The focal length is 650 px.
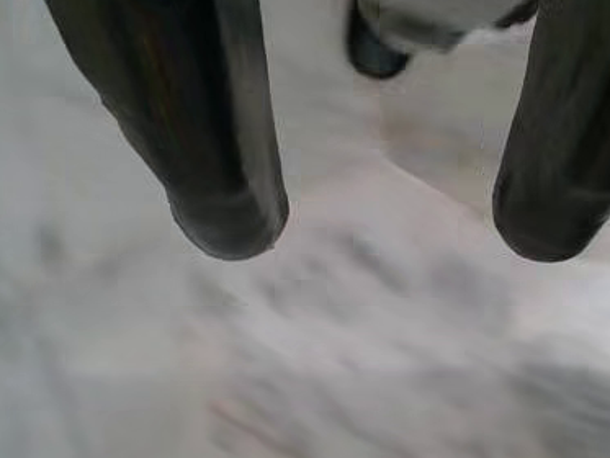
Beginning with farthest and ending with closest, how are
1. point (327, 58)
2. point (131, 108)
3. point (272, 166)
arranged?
point (327, 58) → point (272, 166) → point (131, 108)

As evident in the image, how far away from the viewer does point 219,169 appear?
0.075m

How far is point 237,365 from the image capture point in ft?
2.127

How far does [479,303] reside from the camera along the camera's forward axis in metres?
0.622

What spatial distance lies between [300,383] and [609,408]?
12.54 inches

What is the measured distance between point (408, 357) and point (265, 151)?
0.573 meters

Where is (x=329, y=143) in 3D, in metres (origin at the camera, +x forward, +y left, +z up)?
(0.624, -0.025, 0.080)

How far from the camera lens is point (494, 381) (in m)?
0.626

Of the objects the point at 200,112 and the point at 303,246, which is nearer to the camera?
the point at 200,112

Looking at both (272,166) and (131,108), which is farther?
(272,166)

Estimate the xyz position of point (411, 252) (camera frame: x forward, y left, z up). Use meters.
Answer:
(0.625, -0.104, -0.024)

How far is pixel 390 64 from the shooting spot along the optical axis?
1.966 ft

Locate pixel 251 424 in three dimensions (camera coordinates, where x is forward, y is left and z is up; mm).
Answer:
(652, 54, -198)

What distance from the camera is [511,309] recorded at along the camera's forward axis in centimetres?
62.0

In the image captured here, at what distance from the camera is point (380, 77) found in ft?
2.002

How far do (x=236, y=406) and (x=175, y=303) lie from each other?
0.390ft

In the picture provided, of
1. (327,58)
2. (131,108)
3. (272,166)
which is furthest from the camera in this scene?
(327,58)

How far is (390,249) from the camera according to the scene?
627mm

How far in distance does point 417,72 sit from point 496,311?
24.2 cm

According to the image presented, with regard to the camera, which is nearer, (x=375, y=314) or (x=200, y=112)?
(x=200, y=112)

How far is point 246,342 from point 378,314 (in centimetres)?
13.3

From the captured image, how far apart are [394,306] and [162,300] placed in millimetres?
227

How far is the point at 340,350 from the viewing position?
637 mm
